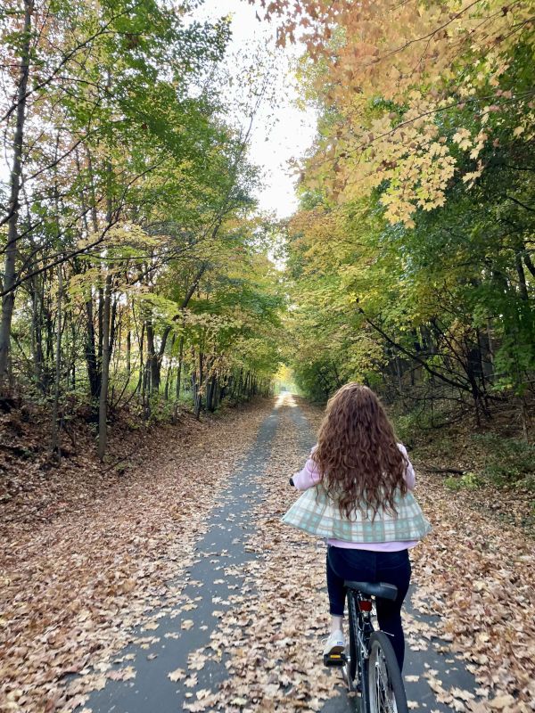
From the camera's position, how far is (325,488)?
2.71 metres

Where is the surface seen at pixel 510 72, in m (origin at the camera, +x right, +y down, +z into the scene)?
(3.19, -3.73, 5.46)

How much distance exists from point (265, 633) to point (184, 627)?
87 cm

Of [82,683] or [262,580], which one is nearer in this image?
[82,683]

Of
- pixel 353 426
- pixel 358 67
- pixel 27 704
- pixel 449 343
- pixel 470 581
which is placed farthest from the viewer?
pixel 449 343

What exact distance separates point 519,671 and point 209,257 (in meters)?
12.2

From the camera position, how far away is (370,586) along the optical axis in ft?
7.97

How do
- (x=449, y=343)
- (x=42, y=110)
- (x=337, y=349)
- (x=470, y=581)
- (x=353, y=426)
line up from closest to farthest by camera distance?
(x=353, y=426) < (x=470, y=581) < (x=42, y=110) < (x=449, y=343) < (x=337, y=349)

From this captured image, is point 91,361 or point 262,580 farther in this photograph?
point 91,361

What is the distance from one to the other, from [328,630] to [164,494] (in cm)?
673

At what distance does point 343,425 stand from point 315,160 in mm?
3263

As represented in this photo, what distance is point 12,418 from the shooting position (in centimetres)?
1112

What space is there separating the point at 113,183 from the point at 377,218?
5.78 m

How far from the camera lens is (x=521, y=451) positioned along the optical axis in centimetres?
1066

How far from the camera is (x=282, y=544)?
6.64 meters

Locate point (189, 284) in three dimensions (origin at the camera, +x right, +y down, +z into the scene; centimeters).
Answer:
(-350, -322, 1861)

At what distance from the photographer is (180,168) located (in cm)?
968

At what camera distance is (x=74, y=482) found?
1059cm

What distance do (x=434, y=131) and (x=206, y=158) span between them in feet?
23.7

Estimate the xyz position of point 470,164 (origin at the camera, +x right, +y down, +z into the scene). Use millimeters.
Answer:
(3371, -3193, 6898)

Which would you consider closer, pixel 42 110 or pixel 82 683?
pixel 82 683

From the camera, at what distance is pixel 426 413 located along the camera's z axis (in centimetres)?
1662

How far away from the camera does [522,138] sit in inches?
249
